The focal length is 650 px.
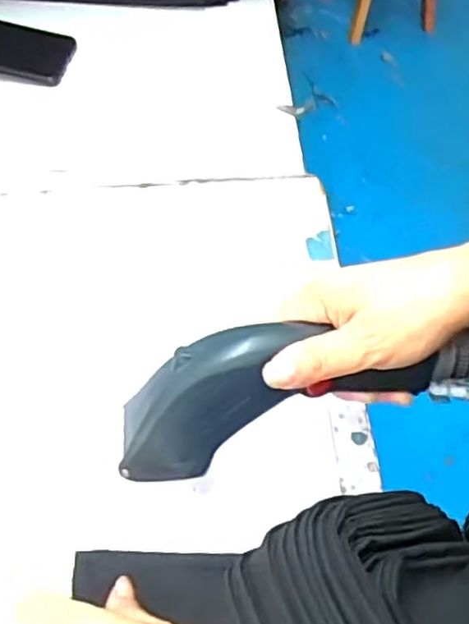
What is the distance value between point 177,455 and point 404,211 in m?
1.66

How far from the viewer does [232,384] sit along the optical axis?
357 millimetres

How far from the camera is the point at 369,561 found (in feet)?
1.13

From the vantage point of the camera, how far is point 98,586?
0.38 m

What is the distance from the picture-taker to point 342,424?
17.58 inches

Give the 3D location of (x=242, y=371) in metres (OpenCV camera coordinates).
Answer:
(0.005, 0.032, 0.355)

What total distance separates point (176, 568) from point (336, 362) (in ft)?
0.53

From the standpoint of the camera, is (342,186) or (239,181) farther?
(342,186)

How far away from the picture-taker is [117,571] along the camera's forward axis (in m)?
0.39

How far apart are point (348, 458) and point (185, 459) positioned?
0.12 m

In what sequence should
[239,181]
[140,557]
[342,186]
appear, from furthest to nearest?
[342,186]
[239,181]
[140,557]

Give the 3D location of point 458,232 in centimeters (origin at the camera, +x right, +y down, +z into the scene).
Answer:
(70.4, -24.9, 204.7)

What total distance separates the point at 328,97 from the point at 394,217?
47.4 cm

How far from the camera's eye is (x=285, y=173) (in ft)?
1.94

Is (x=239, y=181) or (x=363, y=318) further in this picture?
(x=239, y=181)

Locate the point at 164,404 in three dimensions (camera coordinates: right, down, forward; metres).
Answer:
(-0.038, 0.050, 0.356)

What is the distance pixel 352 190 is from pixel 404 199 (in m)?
0.19

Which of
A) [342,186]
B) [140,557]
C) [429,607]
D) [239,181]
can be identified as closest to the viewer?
[429,607]

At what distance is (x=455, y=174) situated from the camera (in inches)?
83.61

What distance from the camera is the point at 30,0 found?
75.0 centimetres

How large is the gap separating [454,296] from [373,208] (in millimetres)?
1542

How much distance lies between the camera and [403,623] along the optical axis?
32.2 cm

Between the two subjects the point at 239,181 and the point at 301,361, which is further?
the point at 239,181
